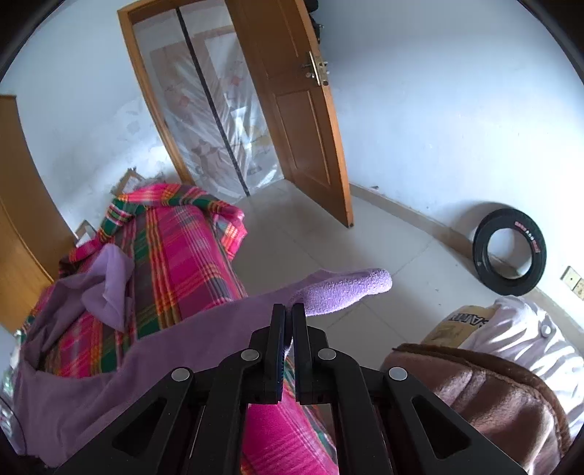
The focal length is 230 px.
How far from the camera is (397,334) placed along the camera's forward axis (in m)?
0.787

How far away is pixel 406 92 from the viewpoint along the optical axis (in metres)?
0.738

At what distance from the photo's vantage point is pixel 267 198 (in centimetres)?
188.3

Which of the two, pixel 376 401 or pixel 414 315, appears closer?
pixel 376 401

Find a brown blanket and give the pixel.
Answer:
[485, 395]

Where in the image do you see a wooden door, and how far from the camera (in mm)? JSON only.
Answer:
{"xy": [299, 121], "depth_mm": 1196}

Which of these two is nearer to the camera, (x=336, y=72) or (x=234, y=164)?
(x=336, y=72)

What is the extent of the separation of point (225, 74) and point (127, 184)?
1.165 metres

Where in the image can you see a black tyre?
(509,252)

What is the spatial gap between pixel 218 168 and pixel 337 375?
196.1cm

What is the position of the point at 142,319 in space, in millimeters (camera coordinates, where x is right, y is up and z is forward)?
(-176, -81, 219)

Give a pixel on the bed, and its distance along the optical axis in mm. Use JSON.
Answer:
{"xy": [183, 241], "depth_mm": 318}

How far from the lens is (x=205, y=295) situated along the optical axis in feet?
0.726

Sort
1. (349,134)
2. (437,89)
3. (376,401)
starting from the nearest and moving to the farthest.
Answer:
(376,401)
(437,89)
(349,134)

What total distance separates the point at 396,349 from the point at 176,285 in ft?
1.453

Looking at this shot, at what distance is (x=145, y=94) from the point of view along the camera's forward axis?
95.6 cm

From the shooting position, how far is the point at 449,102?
0.595 metres

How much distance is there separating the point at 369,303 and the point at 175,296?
2.841 feet

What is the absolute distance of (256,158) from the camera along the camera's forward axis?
190.2 centimetres

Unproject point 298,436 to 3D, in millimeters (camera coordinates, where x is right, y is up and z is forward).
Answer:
(5, -118, 109)

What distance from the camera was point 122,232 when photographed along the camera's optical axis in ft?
1.513
